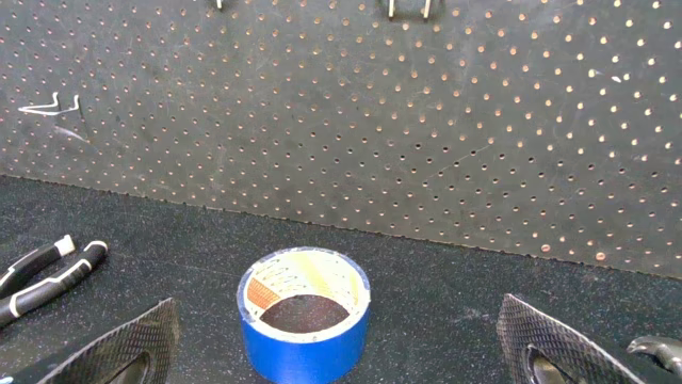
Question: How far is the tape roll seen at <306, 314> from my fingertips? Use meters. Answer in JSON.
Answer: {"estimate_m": 0.200}

